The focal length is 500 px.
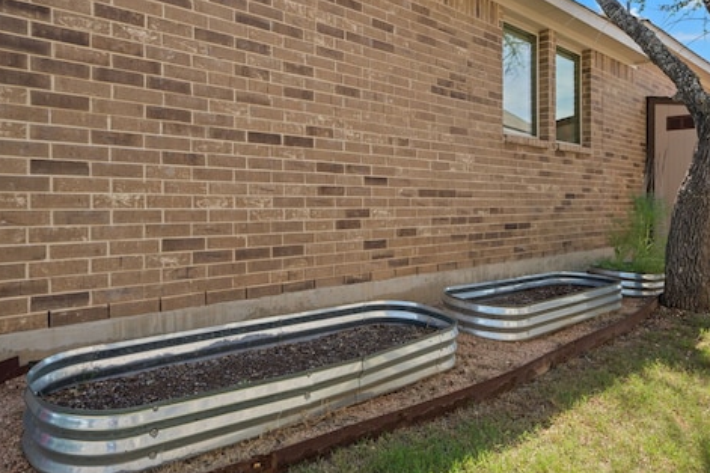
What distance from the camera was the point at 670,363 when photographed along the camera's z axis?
4.01 m

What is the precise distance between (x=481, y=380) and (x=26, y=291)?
2.73 metres

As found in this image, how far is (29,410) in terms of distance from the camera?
207cm

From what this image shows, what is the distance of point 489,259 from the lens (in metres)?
5.82

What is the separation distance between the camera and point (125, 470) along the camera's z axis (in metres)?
1.99

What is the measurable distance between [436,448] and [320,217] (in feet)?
7.06

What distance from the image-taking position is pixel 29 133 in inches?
107

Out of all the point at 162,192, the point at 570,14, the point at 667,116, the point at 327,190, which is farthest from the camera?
the point at 667,116

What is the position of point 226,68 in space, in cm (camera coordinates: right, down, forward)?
(-91, -120, 348)

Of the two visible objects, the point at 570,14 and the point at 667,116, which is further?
the point at 667,116

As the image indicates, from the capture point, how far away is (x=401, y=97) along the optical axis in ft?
15.6

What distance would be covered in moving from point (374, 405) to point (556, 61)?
20.9 ft

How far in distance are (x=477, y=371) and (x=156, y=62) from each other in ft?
9.64

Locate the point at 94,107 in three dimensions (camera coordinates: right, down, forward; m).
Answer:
(-1.56, -0.77, 2.93)

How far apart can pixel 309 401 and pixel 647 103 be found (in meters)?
9.03

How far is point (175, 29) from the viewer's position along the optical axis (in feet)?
10.5

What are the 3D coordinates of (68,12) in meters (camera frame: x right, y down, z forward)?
(-1.65, -1.29, 2.79)

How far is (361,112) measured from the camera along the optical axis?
4.39 meters

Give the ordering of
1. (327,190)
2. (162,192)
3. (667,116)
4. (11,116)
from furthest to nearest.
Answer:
(667,116) → (327,190) → (162,192) → (11,116)

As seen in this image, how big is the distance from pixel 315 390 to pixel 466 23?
4.54 m

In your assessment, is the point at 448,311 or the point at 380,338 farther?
the point at 448,311

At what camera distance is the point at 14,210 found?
2.71 metres

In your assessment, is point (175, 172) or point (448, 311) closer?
point (175, 172)
